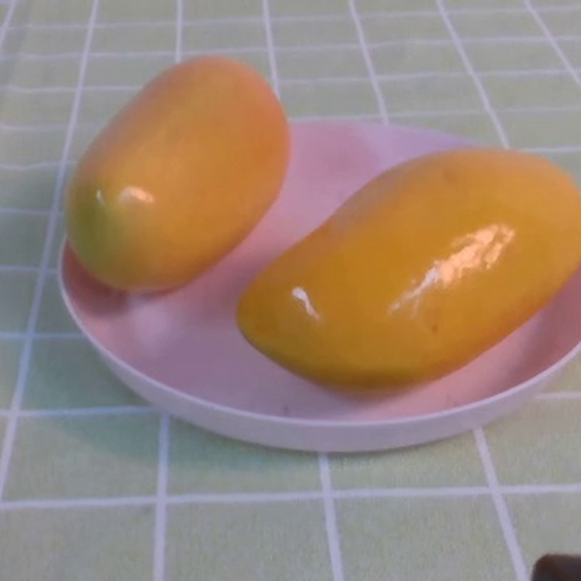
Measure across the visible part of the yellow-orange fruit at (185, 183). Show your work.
Real span ≈ 5.9 cm
Edges: (116, 115), (241, 239)
Apparent span = √((241 - 116)² + (239 - 115)²) = 176 px
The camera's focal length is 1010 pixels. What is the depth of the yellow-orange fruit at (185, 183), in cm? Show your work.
Distance from the camera = focal length × real span / apparent span = 1010 × 5.9 / 176 = 33.9 cm
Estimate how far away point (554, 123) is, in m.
0.455
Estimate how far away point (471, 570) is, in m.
0.269
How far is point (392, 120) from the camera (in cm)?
46.6
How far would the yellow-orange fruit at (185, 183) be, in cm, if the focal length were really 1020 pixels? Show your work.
Distance from the camera = focal length × real span / apparent span = 1020 × 5.9 / 176 = 34.2 cm
